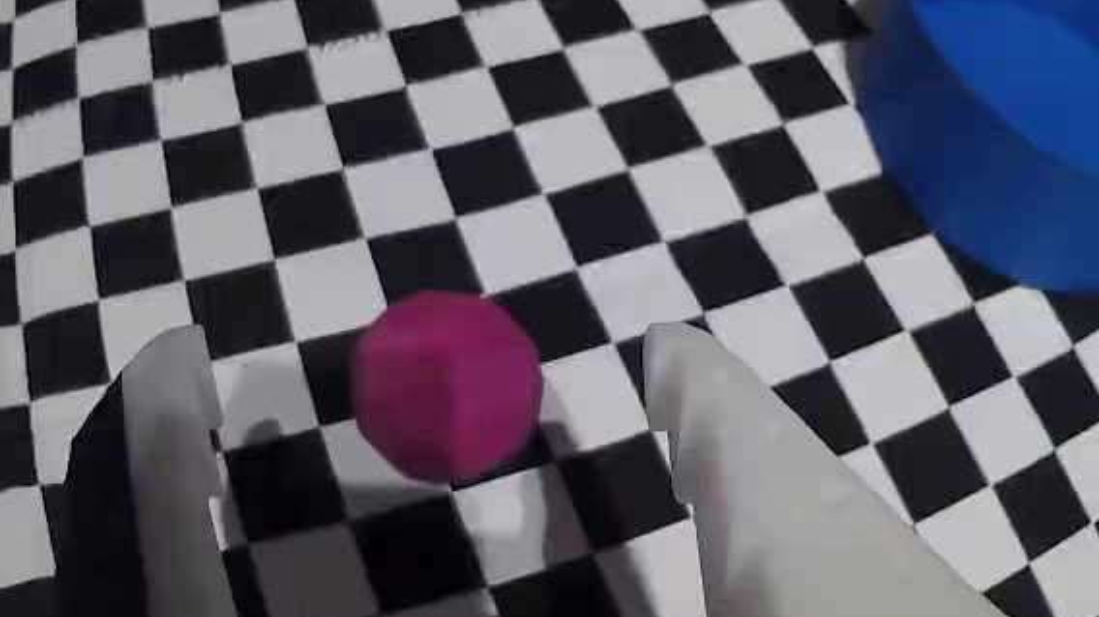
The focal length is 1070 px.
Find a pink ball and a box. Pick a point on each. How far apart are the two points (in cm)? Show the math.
Pink ball: pixel (445, 385), depth ≈ 17.5 cm
Box: pixel (1003, 132), depth ≈ 20.0 cm
Gap in the image plane ≈ 11.8 cm
Depth gap = 20.0 − 17.5 = 2.5 cm
Straight-line distance = √(gap in the image plane² + depth gap²) = √(11.8² + 2.5²) = 12.1 cm
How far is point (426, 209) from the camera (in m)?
0.23
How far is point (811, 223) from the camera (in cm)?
23.3
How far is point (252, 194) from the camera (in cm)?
23.0
